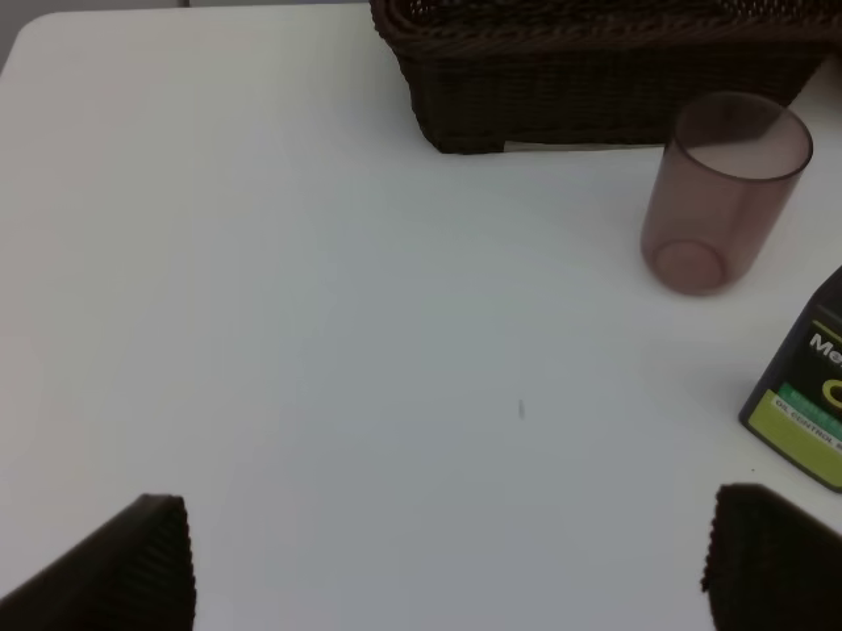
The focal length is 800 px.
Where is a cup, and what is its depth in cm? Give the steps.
Location: (722, 193)
Opposite edges: (663, 283), (765, 99)
Size in pixels = √((765 - 663)² + (283 - 99)²) = 210 px
Real size ≈ 11.5 cm
Distance from the camera = focal length × real size / size in pixels = 800 × 11.5 / 210 = 43.8 cm
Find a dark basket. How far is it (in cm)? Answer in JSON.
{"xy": [592, 80], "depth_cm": 50.5}
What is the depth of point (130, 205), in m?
0.533
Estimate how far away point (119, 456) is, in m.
0.411
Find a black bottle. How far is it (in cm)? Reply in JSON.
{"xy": [805, 401], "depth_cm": 37.3}
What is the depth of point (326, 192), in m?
0.541
